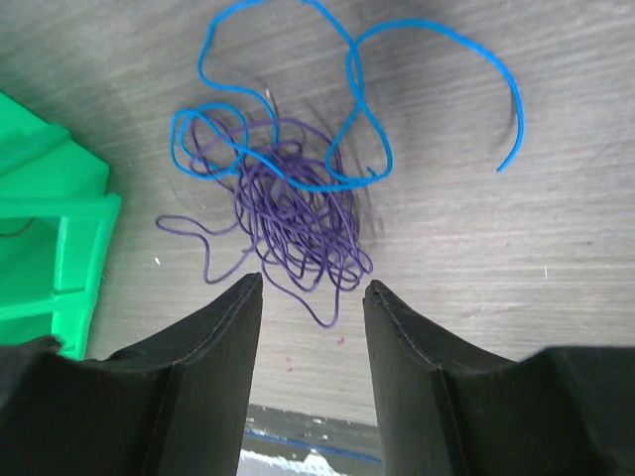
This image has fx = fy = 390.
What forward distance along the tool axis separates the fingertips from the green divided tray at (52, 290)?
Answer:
Approximately 6.5 centimetres
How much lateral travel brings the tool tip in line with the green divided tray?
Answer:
18.8 centimetres left
